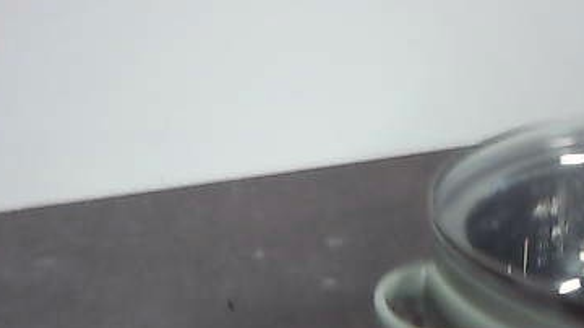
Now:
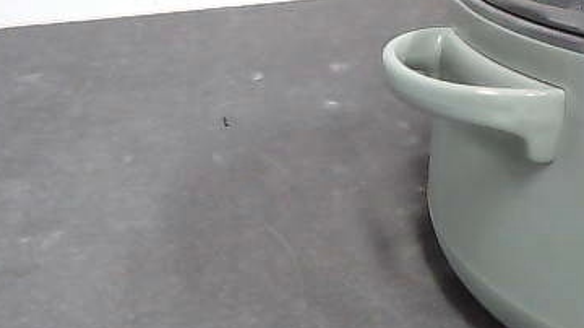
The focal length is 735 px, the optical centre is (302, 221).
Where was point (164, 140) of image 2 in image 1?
[174, 327]
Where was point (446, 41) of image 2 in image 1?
[429, 278]
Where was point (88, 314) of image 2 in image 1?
out of view
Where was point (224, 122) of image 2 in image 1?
[229, 306]
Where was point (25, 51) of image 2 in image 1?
[40, 232]
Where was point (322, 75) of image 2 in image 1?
[319, 252]
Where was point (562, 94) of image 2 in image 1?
out of view
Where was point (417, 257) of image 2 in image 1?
out of view
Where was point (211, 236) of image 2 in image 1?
out of view
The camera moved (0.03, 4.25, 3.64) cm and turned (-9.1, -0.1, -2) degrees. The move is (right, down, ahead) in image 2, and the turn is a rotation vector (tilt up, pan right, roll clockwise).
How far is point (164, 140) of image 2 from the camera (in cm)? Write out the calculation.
Same point in image 1: (174, 327)
Lens distortion: small
Without the rotation = (174, 327) rotated by (9.1, 0.1, 2) degrees = (175, 205)
Shift in y = 205 - 140 = 65 px
Pixels from centre = 205 - 221 = -16 px
Depth = (focal length · move down - pixels from centre · move ahead) / shift = (735 · 4.25 - (-16) · 3.64) / 65 = (3123.75 - (-58.24)) / 65 = 3181.99 / 65 = 49.0 cm
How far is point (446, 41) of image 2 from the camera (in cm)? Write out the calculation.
Same point in image 1: (429, 278)
Lens distortion: small
Without the rotation = (429, 278) rotated by (9.1, 0.1, 2) degrees = (430, 165)
Shift in y = 165 - 41 = 124 px
Pixels from centre = 165 - 221 = -56 px
Depth = (focal length · move down - pixels from centre · move ahead) / shift = (735 · 4.25 - (-56) · 3.64) / 124 = (3123.75 - (-203.84)) / 124 = 3327.59 / 124 = 26.8 cm
